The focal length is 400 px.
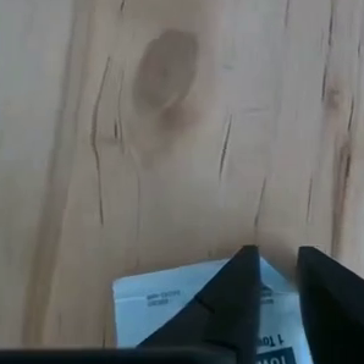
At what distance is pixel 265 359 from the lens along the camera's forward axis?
90 mm

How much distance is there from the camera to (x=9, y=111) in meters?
0.102

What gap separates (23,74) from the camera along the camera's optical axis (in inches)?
4.05

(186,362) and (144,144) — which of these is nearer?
(186,362)

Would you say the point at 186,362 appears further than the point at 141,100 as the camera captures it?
No

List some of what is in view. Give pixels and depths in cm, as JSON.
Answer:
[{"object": "square white towelette sachet", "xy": [153, 303], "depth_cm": 9.5}]

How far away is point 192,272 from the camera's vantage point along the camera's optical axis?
9.6cm

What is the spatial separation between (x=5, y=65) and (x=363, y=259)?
0.100 metres

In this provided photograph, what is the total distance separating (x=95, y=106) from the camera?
101 mm

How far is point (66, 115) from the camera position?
0.101 meters

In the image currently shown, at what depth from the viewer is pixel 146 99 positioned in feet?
0.331

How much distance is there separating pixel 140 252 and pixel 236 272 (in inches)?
0.98

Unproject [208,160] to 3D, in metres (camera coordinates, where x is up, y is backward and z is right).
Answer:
(0.005, -0.099, 0.007)

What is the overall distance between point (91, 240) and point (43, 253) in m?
0.011

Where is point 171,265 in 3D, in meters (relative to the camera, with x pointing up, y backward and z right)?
(-0.020, -0.097, -0.002)

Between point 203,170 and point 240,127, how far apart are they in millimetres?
14

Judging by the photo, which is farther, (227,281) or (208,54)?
(208,54)

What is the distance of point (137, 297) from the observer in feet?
0.314
